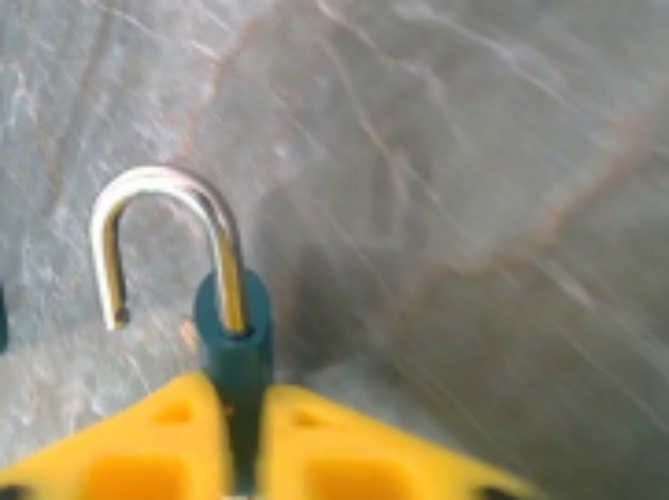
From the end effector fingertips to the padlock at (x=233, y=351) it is 0.01 m.
